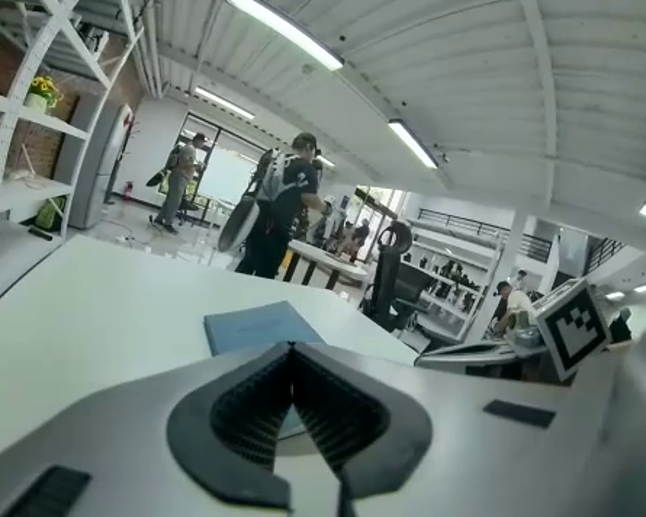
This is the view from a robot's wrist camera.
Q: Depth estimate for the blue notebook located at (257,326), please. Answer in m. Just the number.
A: 0.33
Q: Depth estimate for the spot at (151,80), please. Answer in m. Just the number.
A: 2.50
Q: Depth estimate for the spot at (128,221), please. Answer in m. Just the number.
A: 2.57
